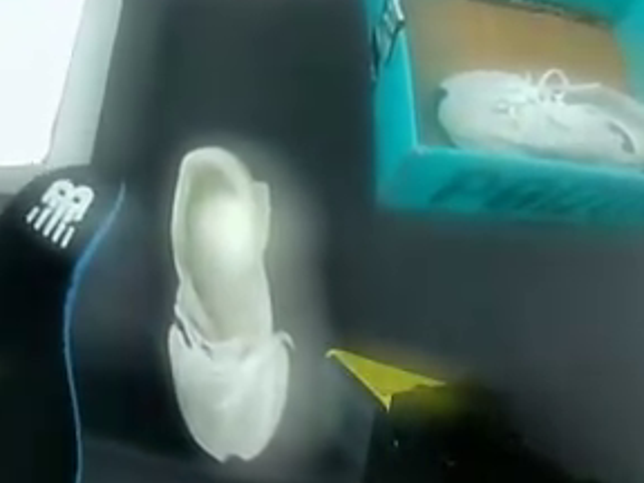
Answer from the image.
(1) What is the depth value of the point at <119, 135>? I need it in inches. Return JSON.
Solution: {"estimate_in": 19.3}
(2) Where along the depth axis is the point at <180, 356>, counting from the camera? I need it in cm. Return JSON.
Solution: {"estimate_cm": 41.2}
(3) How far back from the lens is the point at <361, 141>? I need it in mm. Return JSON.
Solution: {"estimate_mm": 510}
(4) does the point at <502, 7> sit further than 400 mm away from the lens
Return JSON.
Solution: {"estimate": true}
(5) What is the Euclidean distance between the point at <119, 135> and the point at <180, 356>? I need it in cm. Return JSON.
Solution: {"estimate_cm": 26.3}
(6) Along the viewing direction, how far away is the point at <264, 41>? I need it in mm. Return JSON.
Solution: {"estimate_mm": 525}
